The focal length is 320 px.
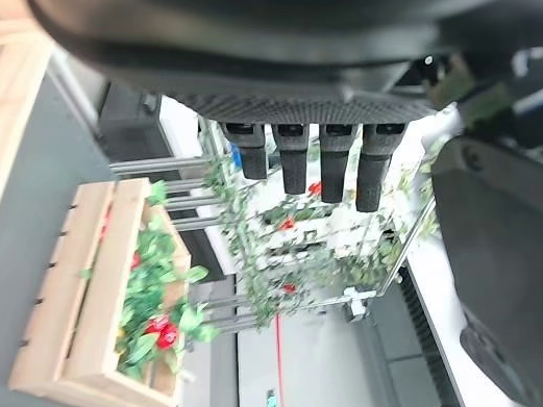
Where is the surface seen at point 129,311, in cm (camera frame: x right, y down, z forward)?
(-26.4, 20.5, 62.7)

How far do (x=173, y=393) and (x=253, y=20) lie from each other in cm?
81.2

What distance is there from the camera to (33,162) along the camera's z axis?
1.926 feet

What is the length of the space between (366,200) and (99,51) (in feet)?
0.413

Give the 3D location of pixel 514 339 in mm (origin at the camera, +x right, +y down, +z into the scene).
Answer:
(63, 36, 75)

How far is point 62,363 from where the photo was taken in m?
0.479

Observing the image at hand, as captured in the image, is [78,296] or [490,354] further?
[78,296]

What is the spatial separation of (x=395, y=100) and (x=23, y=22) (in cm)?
51.3

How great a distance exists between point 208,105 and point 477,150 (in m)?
0.056

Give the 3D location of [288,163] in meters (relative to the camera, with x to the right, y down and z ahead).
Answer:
(0.009, -0.019, 0.157)

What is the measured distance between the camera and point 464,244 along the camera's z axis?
7.6 centimetres

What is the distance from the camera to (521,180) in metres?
0.056

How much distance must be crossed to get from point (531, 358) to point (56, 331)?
0.599 m

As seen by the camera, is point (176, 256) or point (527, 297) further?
point (176, 256)

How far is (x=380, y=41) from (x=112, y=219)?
0.671 meters

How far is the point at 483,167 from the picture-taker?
6.2cm

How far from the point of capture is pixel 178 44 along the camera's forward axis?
53 millimetres

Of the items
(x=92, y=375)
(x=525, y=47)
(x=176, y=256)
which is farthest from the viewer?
(x=176, y=256)

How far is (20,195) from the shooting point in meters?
0.547

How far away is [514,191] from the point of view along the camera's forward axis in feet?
0.191

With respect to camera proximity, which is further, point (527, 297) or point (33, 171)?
point (33, 171)

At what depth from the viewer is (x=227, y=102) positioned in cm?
6.8

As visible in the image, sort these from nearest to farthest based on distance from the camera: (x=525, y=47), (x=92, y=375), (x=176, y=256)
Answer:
1. (x=525, y=47)
2. (x=92, y=375)
3. (x=176, y=256)
